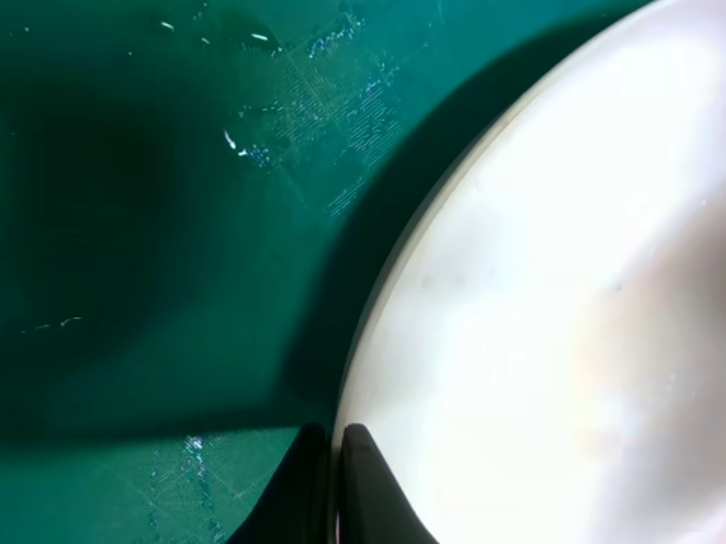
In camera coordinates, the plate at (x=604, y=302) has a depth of 12.1 cm.
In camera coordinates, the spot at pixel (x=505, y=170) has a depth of 10.4 cm.
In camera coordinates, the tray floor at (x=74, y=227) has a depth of 8.0 cm.
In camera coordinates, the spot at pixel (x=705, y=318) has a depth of 13.5 cm.
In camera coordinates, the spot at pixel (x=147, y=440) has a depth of 9.4 cm.
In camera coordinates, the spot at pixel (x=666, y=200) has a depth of 12.0 cm.
